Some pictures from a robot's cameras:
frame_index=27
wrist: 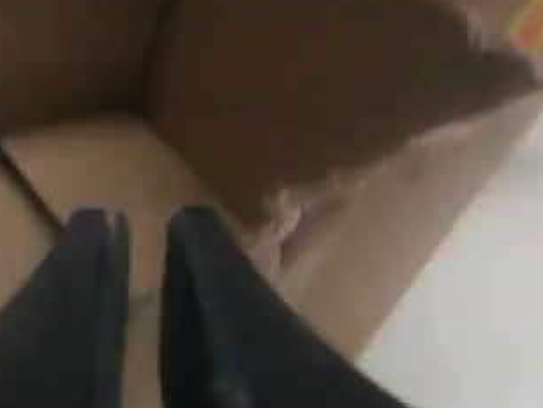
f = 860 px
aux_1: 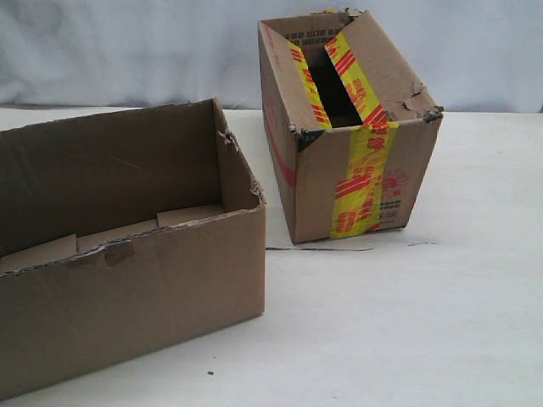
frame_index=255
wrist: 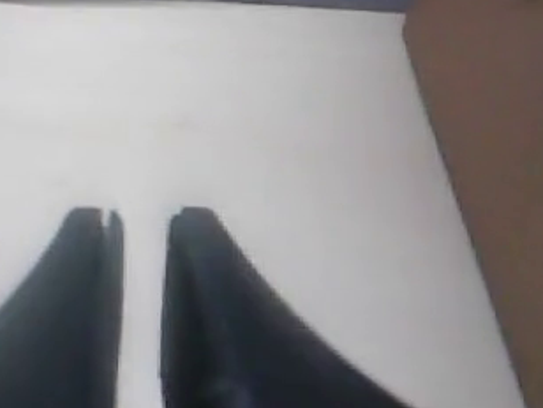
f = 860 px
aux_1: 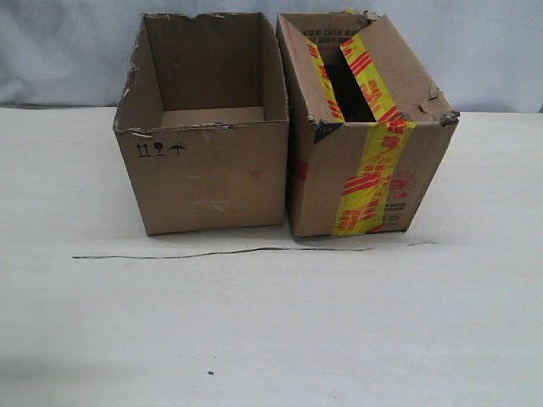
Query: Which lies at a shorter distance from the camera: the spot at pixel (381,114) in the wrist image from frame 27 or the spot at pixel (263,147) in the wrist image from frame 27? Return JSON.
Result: {"estimate": "spot at pixel (381,114) in the wrist image from frame 27"}
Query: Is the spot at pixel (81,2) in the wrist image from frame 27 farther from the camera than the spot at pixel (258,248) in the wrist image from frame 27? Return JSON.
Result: {"estimate": true}
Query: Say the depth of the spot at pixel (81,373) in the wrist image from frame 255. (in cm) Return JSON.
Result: {"estimate_cm": 7.4}
